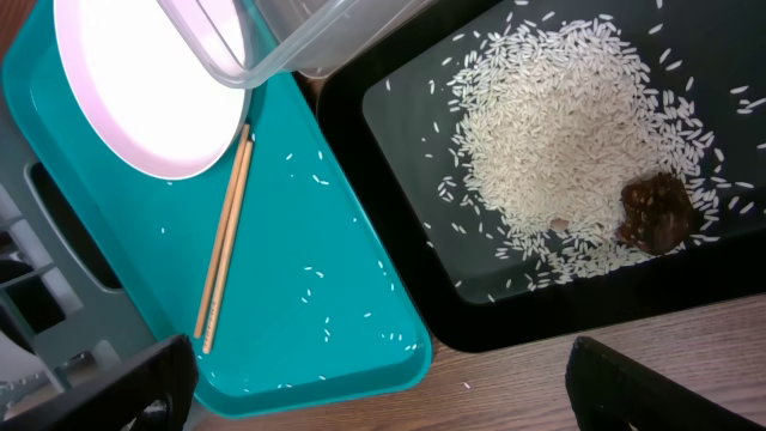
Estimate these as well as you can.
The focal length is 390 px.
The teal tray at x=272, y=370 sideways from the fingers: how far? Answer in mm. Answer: Left: 106 mm.
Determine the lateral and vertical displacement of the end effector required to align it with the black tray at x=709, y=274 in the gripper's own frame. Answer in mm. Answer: Right: 176 mm, down: 44 mm.
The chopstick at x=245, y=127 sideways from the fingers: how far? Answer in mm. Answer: Left: 101 mm.
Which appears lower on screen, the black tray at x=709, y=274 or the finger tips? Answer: The finger tips.
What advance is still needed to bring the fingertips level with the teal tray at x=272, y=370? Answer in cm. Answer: 20.6 cm.
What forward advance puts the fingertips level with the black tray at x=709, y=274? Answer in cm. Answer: 10.3 cm.
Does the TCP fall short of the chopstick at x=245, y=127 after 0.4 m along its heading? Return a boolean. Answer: False
